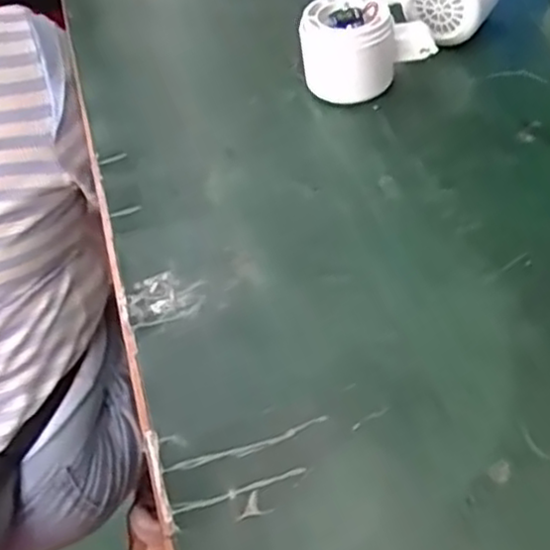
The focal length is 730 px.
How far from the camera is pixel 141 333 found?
36.6 centimetres

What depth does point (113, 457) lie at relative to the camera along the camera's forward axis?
82.2 centimetres

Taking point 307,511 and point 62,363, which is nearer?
point 307,511

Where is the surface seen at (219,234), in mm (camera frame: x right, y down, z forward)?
(-30, -23, 405)

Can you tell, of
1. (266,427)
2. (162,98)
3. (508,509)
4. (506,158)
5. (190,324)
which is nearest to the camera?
(508,509)

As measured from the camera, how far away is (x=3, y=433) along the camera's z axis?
738mm

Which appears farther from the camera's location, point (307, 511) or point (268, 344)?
point (268, 344)

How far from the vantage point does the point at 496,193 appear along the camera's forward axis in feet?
1.314

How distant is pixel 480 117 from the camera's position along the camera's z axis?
0.447 m

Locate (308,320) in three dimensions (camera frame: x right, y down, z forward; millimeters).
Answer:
(16, 22, 351)

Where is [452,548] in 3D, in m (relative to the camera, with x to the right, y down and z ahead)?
(0.066, 0.101, 0.271)

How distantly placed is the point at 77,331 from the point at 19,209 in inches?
6.09

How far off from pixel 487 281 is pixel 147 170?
0.722 ft

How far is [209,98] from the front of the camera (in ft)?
1.619

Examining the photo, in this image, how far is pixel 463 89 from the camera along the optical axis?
0.482m

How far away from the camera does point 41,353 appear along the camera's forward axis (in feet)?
2.455

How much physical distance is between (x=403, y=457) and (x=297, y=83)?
0.948 ft

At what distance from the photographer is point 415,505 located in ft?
0.929

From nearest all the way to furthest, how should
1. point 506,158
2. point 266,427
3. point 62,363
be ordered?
1. point 266,427
2. point 506,158
3. point 62,363

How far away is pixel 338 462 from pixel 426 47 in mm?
286

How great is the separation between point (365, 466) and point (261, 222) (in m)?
0.156

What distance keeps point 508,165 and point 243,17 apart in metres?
0.285

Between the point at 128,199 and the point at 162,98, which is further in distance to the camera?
the point at 162,98
